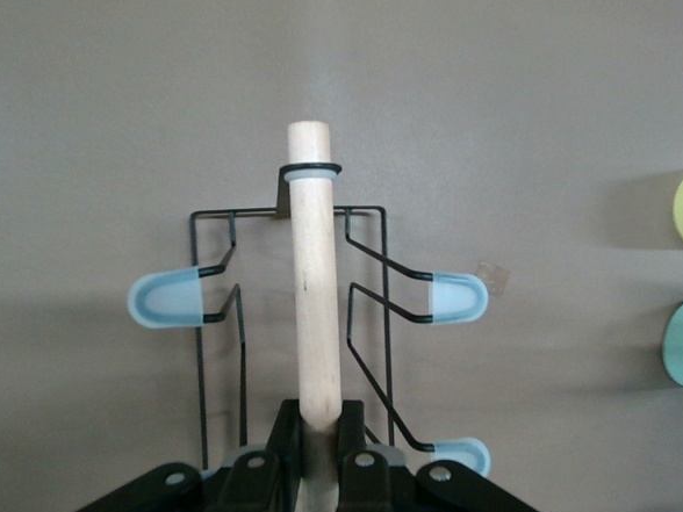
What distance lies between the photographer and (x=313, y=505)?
0.144 metres

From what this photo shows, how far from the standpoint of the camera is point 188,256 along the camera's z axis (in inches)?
12.42

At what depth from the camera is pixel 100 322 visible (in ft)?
1.006

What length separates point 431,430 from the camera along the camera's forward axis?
0.354 m

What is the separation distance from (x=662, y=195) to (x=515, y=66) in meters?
0.175

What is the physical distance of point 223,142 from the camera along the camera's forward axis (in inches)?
12.47

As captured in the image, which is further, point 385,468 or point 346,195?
point 346,195

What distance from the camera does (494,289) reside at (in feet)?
1.176

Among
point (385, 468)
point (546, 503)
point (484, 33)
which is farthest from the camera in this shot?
point (546, 503)

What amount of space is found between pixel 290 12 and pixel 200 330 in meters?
0.236

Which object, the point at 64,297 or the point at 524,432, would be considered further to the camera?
the point at 524,432

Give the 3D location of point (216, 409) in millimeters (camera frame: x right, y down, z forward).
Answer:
(-89, 110, 323)

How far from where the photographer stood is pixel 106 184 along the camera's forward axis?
30.4cm

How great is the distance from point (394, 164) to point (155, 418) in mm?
251

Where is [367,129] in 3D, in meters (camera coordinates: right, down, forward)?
(0.020, -0.094, 0.335)

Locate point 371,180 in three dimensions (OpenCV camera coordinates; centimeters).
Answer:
(2.2, -5.6, 33.7)

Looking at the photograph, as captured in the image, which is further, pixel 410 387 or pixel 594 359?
pixel 594 359

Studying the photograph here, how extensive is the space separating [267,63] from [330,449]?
270 millimetres

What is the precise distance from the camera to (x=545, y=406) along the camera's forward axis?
37.2cm

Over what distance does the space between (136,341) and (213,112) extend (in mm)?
168

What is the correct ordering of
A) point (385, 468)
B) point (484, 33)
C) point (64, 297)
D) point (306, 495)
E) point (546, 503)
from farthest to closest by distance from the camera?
point (546, 503)
point (484, 33)
point (64, 297)
point (306, 495)
point (385, 468)

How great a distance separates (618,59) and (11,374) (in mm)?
517

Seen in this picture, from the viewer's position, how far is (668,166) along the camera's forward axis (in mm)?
383
